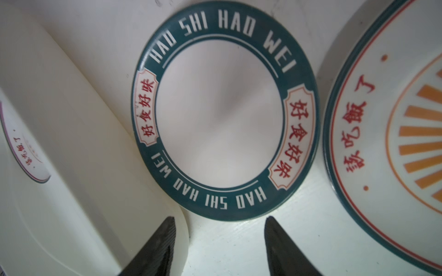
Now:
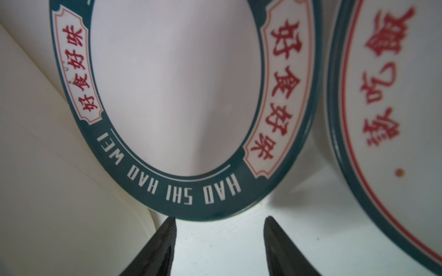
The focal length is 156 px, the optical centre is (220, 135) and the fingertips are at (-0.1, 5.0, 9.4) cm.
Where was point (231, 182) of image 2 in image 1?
[258, 193]
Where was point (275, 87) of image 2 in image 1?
[291, 134]
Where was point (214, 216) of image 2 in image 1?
[245, 217]
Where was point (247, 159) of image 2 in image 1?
[271, 177]
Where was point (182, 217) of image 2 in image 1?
[219, 218]
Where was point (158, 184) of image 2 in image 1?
[198, 194]
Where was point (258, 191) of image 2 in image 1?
[279, 199]
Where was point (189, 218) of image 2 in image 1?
[224, 219]
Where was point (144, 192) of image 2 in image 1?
[187, 199]
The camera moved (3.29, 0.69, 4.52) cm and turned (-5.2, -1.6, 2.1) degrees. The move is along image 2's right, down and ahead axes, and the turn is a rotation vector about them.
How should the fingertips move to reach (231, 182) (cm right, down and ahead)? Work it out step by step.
Same point in image 1: (258, 193)
Lens distortion: small
Without the rotation = (258, 193) rotated by (5.2, 1.6, -2.1) degrees = (263, 176)
Parallax in x = 263 - 231 = 32 px
Pixels from centre = 263 - 220 = 43 px
Depth = (focal length × move right - pixels from centre × move ahead) / parallax = (156 × 3.29 - 43 × 4.52) / 32 = (513.24 - 194.36) / 32 = 318.88 / 32 = 10.0 cm
Right of the camera ≈ 0.7 cm
Down from the camera ≈ 2.8 cm
From the fingertips = (right, down, depth) - fingertips = (0.7, 2.8, 10.0) - (-0.1, 5.0, 9.4) = (0.8, -2.2, 0.6) cm
Between the fingers? maybe
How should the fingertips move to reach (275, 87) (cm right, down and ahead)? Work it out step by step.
Same point in image 1: (291, 134)
Lens distortion: small, but non-square pixels can throw off triangulation
Estimated depth ≈ 7.5 cm
Right of the camera = (x - centre x) × depth / focal length = (275 - 220) × 7.5 / 156 = 2.6 cm
Down from the camera = (y - centre y) × depth / focal length = (87 - 135) × 7.5 / 156 = -2.3 cm
From the fingertips = (right, down, depth) - fingertips = (2.6, -2.3, 7.5) - (-0.1, 5.0, 9.4) = (2.7, -7.3, -1.9) cm
Between the fingers? no
